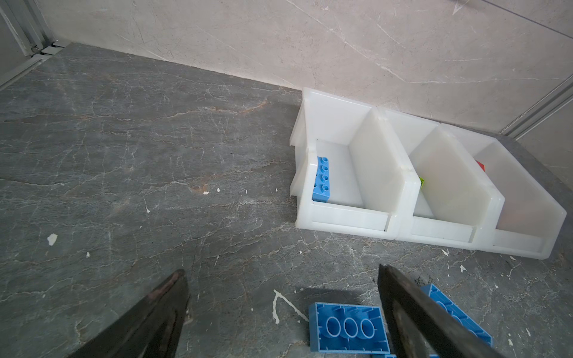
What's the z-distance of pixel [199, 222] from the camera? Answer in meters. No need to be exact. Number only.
0.22

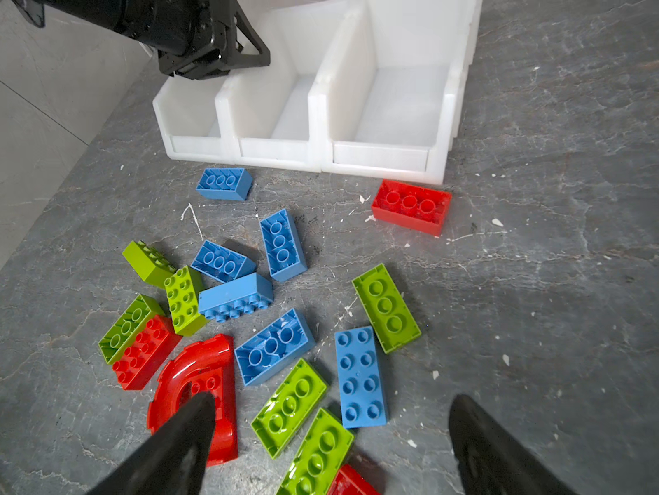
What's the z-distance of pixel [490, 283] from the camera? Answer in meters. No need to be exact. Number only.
0.22

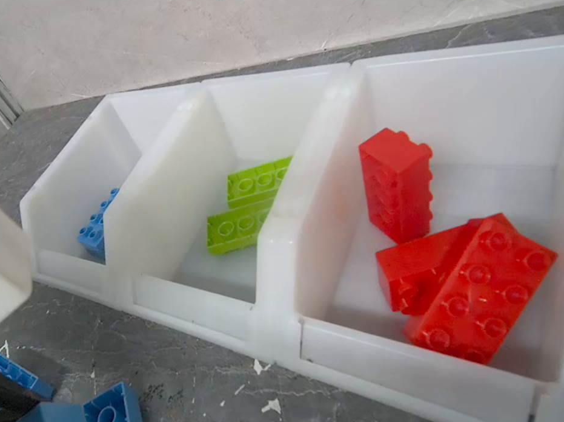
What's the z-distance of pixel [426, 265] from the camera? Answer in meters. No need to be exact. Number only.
0.23

